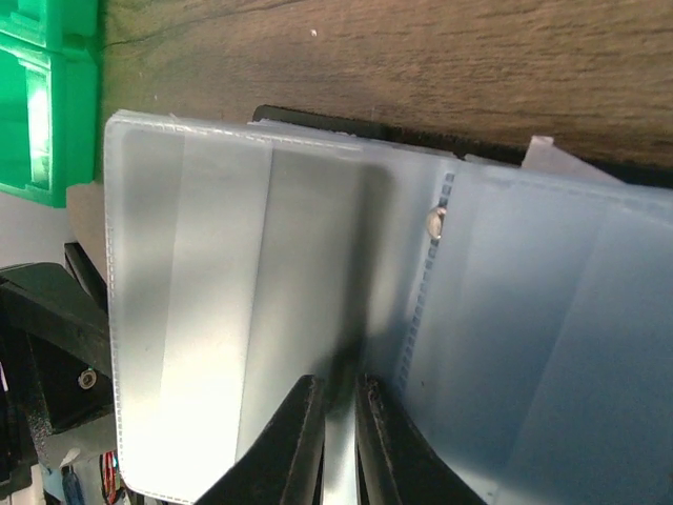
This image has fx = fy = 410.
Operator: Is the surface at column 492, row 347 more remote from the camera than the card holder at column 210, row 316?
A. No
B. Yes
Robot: A
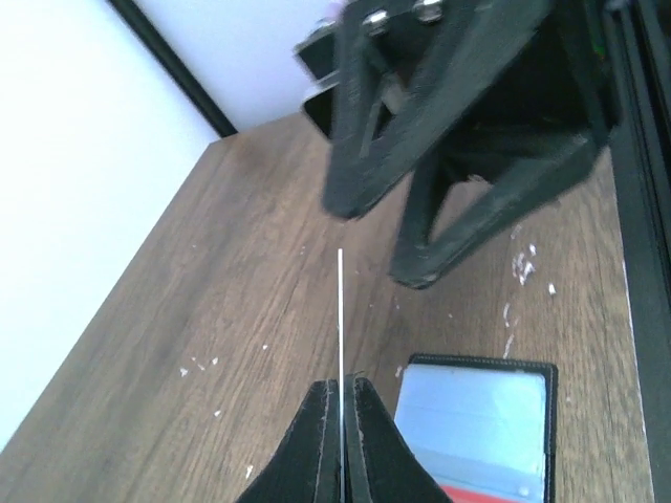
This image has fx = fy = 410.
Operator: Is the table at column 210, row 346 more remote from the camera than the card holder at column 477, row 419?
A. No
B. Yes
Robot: B
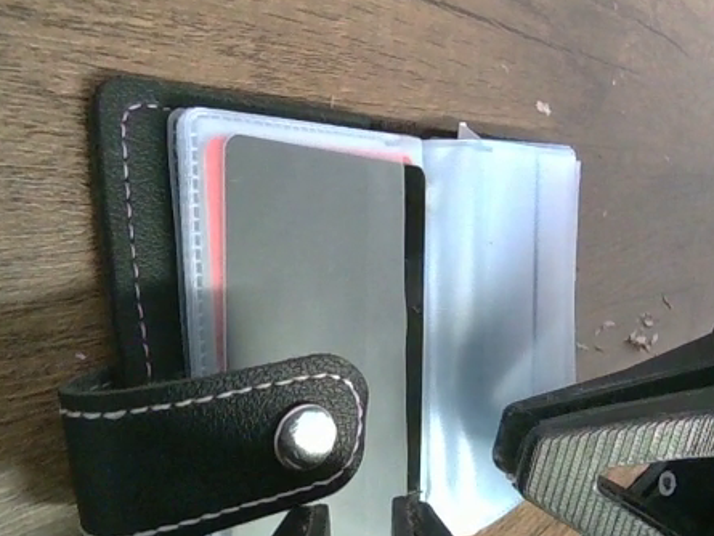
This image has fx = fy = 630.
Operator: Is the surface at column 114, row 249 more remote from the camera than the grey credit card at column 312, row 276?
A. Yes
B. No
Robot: B
